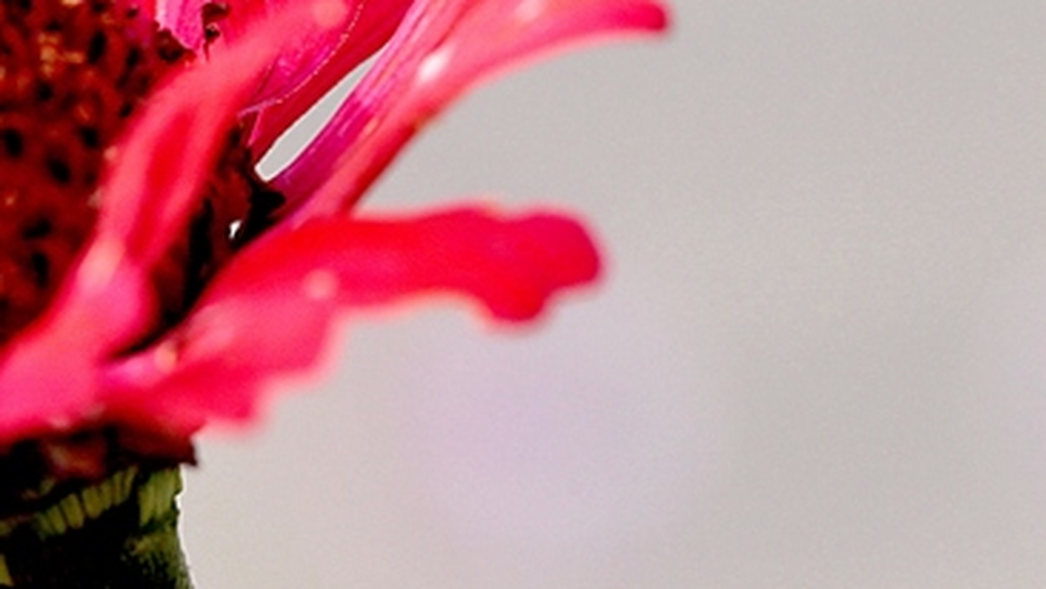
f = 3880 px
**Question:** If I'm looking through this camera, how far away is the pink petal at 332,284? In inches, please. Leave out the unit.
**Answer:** 5

